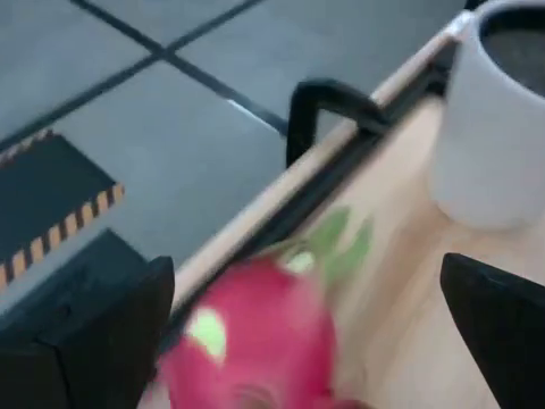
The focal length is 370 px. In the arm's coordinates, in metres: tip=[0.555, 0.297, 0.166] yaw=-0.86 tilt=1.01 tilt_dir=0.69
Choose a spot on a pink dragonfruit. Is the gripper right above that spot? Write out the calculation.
Pink dragonfruit: at (246, 334)
Going straight down, the gripper lands at: (290, 355)
Error right in the picture ≈ -0.022 m
Error up in the picture ≈ 0.010 m
Picture right, in the arm's axes = (cos(yaw), sin(yaw)) = (cos(-0.86), sin(-0.86)) = (0.652, -0.758)
Picture up, in the arm's axes = (-sin(yaw), cos(yaw)) = (0.758, 0.652)
Move = error right · picture right + error up · picture up = -0.022 · (0.652, -0.758) + 0.010 · (0.758, 0.652) = (-0.007, 0.023) m
New position = tip + move = (0.555, 0.297) + (-0.007, 0.023) = (0.548, 0.320) m
Length of the move = √((-0.007)² + 0.023²) = 0.024 m
Lined up (within 0.02 m)? 0.024 ≥ 0.02, so no
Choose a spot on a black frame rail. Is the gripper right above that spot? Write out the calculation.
Black frame rail: at (333, 102)
Going straight down, the gripper lands at: (290, 355)
Error right in the picture ≈ 0.051 m
Error up in the picture ≈ 0.248 m
Picture right, in the arm's axes = (cos(yaw), sin(yaw)) = (cos(-0.86), sin(-0.86)) = (0.652, -0.758)
Picture up, in the arm's axes = (-sin(yaw), cos(yaw)) = (0.758, 0.652)
Move = error right · picture right + error up · picture up = 0.051 · (0.652, -0.758) + 0.248 · (0.758, 0.652) = (0.221, 0.123) m
New position = tip + move = (0.555, 0.297) + (0.221, 0.123) = (0.776, 0.420) m
Length of the move = √(0.221² + 0.123²) = 0.253 m
Lined up (within 0.02 m)? 0.253 ≥ 0.02, so no
